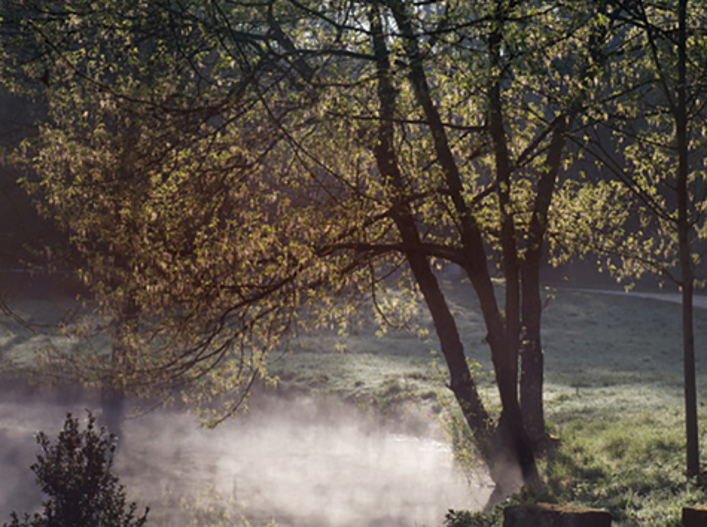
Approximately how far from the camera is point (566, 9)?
11.0 metres

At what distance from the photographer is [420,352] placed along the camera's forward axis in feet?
93.9

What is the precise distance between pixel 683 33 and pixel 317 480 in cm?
884

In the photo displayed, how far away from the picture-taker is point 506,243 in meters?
13.5

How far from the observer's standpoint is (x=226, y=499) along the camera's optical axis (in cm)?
1445

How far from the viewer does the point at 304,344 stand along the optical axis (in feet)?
95.2

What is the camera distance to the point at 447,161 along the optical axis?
1238 centimetres

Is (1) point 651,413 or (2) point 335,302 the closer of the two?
(2) point 335,302

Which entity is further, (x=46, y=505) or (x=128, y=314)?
(x=128, y=314)

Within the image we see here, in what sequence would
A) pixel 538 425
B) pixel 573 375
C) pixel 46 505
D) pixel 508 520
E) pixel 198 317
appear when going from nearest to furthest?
pixel 46 505 → pixel 508 520 → pixel 198 317 → pixel 538 425 → pixel 573 375

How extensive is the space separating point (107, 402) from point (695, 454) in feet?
47.3

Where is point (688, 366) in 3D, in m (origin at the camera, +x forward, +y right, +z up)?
(10.93, 3.77, -1.16)

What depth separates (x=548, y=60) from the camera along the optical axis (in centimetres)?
1159

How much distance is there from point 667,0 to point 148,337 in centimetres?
768

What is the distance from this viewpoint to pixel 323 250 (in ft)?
39.9

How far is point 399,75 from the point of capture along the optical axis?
11.4 m

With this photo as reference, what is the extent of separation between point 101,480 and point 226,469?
10.8 m

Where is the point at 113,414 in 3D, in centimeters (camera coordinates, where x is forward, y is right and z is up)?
(2168, -528, -334)

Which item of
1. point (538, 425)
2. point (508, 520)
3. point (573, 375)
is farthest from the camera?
point (573, 375)

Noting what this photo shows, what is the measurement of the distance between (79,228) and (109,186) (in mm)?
973

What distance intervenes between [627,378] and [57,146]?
626 inches

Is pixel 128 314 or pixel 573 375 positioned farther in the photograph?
pixel 573 375

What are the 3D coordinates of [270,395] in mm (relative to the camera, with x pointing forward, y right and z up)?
(23122, -1964, -3111)
